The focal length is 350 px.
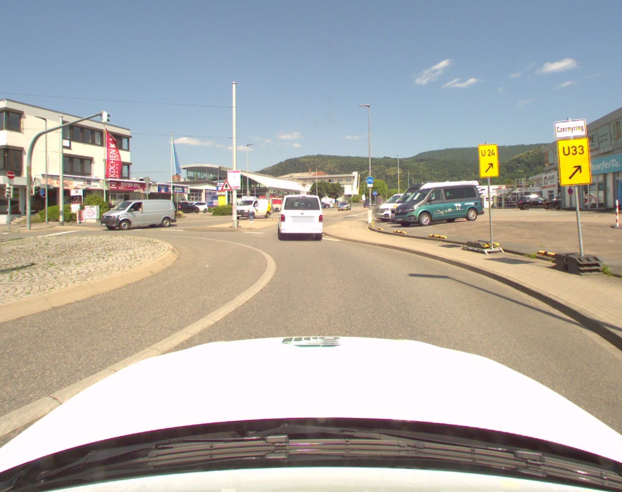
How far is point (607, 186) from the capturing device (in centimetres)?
2786

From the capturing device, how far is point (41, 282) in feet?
19.7

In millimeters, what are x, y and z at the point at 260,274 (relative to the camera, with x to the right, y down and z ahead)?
(-1036, 566, 7360)

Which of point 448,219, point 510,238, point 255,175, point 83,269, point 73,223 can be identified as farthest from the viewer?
point 255,175

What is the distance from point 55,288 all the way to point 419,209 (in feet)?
51.0

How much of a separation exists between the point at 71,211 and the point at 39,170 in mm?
7930

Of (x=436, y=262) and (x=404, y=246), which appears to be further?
(x=404, y=246)

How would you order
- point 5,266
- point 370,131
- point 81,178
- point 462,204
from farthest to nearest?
point 81,178
point 370,131
point 462,204
point 5,266

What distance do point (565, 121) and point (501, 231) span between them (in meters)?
6.97

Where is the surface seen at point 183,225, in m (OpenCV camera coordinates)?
(-9.81, -1.63, 26.91)

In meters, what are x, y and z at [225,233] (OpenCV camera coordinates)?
(-4.64, -0.69, 19.09)

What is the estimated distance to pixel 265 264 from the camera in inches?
338

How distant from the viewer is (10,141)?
31558 mm

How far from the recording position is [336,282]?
702cm

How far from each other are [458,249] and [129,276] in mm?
8970

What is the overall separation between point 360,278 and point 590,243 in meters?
7.18

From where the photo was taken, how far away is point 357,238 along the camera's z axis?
15024 millimetres

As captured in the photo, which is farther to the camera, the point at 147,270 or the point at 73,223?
the point at 73,223

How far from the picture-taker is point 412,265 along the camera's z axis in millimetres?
8850

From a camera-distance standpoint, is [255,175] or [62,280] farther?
[255,175]

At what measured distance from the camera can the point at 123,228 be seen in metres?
24.0

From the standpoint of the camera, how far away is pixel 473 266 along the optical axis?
823 cm

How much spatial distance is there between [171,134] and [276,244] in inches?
959
